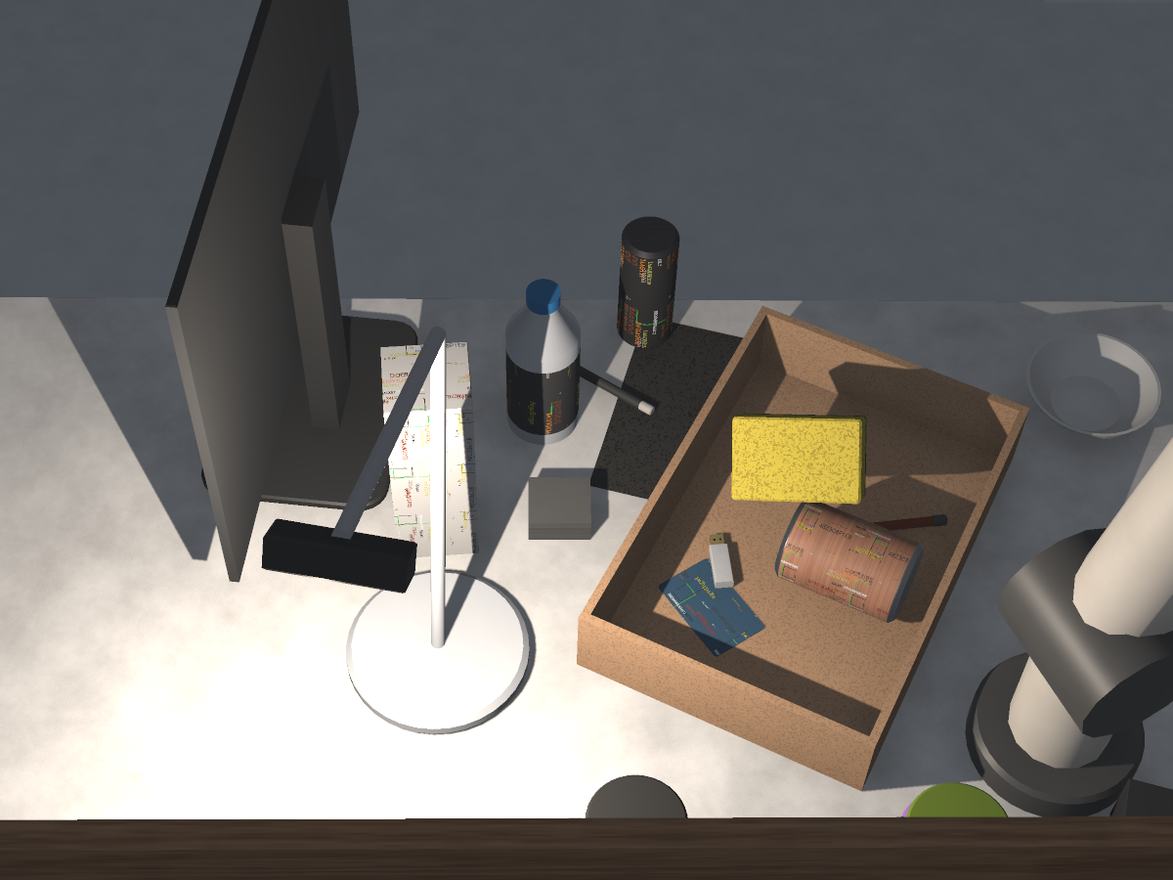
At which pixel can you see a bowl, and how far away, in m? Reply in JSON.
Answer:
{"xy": [1093, 384], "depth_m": 1.814}

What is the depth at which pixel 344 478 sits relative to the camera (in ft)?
5.650

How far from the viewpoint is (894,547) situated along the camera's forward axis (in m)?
1.610

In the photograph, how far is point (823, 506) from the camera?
1.640m

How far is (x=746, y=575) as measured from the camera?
167.7 centimetres

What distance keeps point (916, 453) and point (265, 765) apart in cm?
65.2

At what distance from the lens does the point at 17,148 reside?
3.047m

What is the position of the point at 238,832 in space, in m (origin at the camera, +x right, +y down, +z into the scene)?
(-0.210, 0.237, 1.156)

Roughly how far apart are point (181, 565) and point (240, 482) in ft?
0.708

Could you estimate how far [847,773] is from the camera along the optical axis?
154.8 centimetres

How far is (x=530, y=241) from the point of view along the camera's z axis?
9.685 ft

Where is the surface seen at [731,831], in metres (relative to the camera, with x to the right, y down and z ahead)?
(0.088, 0.238, 1.163)

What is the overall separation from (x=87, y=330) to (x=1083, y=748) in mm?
992

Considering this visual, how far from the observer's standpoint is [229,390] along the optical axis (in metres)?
1.423

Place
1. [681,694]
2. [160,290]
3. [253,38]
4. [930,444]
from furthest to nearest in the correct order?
[160,290] → [930,444] → [681,694] → [253,38]

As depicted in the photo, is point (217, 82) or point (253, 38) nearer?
point (253, 38)

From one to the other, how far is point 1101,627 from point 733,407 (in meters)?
0.491

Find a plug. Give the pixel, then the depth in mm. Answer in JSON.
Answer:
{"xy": [720, 561], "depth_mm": 1673}

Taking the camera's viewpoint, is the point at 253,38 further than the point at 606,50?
No
